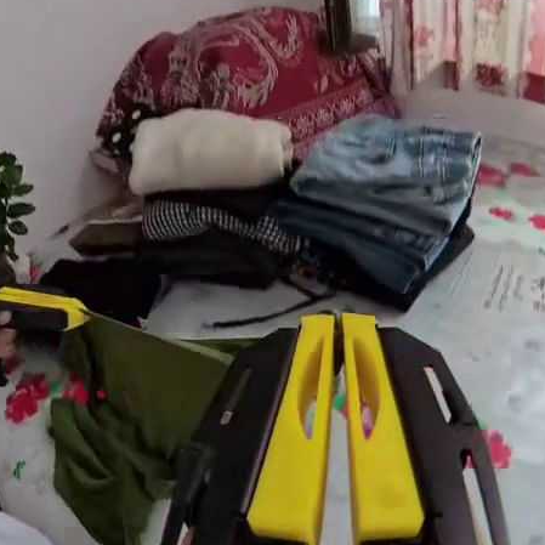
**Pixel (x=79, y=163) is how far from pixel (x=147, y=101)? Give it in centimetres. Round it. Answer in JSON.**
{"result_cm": 39}

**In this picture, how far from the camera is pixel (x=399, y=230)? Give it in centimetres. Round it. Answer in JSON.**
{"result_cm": 62}

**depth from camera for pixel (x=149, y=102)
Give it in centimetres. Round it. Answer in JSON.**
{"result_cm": 126}

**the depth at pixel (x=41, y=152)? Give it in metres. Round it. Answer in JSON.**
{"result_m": 1.22}

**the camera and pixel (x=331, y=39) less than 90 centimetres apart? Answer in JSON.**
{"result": false}

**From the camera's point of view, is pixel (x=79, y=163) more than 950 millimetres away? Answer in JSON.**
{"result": true}

